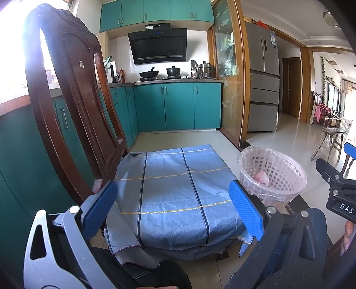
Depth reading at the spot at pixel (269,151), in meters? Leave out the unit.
0.48
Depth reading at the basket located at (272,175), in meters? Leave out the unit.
0.48
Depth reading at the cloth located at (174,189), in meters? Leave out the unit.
0.41
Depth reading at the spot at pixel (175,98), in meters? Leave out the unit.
1.89
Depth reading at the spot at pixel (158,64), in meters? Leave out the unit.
2.10
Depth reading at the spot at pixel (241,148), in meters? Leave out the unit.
1.52
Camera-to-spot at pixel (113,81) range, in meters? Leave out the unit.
1.29
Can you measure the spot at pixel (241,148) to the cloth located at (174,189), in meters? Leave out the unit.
1.39
